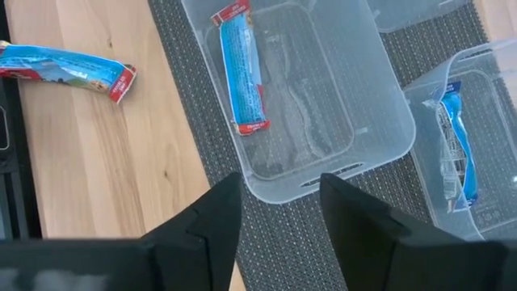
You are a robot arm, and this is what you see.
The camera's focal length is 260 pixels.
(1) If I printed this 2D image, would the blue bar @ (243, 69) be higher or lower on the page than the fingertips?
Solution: higher
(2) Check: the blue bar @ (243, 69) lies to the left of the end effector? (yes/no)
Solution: yes
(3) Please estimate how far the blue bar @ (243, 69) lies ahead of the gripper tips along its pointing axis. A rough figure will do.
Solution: 6 in
